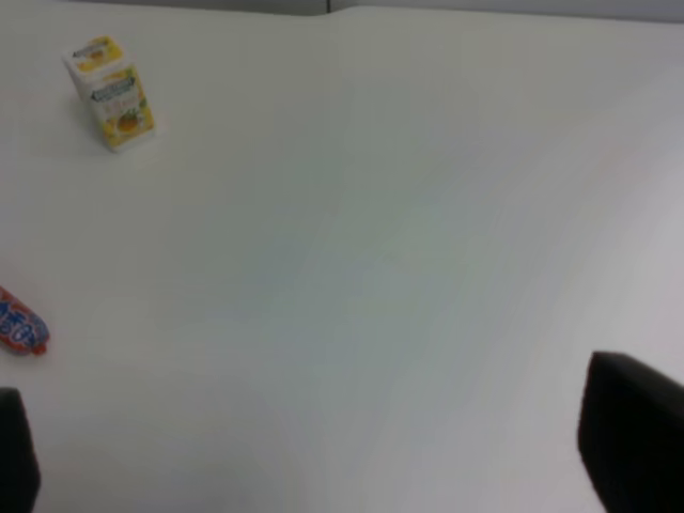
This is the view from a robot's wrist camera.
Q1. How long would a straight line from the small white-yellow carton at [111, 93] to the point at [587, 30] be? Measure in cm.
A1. Roughly 41.9 cm

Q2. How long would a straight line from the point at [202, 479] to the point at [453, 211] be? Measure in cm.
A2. Roughly 25.2 cm

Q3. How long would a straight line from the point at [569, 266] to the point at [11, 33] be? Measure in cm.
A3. Roughly 53.6 cm

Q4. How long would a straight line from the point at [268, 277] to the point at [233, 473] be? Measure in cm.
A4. Roughly 13.5 cm

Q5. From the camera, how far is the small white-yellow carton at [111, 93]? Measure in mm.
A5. Roughly 483 mm

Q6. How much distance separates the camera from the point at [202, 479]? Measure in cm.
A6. Roughly 36.8 cm

